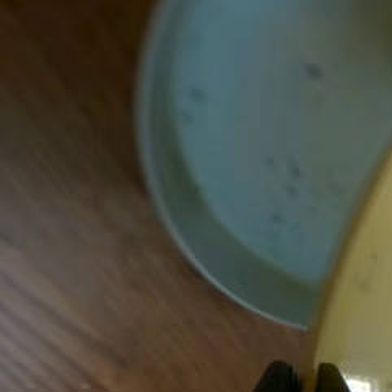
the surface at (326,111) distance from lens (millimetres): 205
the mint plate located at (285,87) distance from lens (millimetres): 202
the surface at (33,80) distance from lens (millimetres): 198
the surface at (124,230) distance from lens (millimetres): 216
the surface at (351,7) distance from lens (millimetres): 194
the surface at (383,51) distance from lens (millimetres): 199
